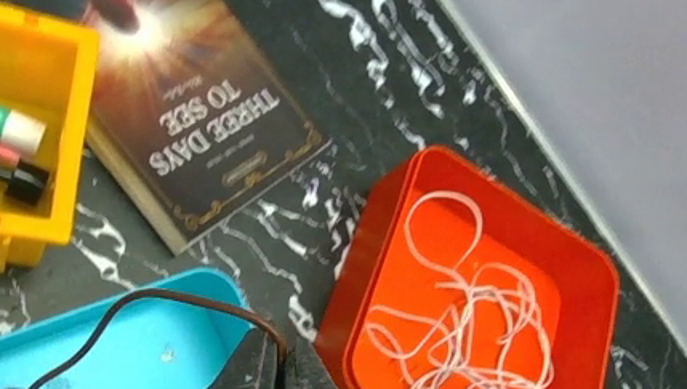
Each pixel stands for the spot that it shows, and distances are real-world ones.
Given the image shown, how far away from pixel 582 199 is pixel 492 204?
0.522 feet

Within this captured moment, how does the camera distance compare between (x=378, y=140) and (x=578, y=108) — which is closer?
(x=378, y=140)

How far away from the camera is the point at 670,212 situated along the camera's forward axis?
621 mm

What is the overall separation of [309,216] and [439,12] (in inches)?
9.68

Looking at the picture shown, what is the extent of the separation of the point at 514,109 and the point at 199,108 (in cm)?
29.3

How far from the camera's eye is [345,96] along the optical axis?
1.744 feet

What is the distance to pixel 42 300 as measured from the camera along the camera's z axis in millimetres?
371

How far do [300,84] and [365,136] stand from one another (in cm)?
6.2

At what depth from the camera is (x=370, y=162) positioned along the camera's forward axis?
20.48 inches

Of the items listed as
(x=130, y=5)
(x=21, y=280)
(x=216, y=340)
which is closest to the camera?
(x=21, y=280)

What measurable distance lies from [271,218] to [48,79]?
16.4cm

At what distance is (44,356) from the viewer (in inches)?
14.06

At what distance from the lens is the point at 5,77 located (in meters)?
0.377

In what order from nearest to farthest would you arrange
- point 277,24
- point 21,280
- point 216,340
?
point 21,280 → point 216,340 → point 277,24

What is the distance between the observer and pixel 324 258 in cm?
47.1

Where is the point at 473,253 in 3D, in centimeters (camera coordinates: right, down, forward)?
(9.7, 4.5, 53.0)

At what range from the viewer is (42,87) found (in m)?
0.384

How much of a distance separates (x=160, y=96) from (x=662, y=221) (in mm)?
447

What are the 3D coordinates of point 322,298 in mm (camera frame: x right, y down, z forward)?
(-14, 69, 458)

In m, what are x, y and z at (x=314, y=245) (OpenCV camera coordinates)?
(-0.020, 0.035, 0.471)

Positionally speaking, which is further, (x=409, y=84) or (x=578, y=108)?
(x=578, y=108)

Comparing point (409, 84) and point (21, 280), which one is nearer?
point (21, 280)

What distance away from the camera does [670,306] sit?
65.2 centimetres
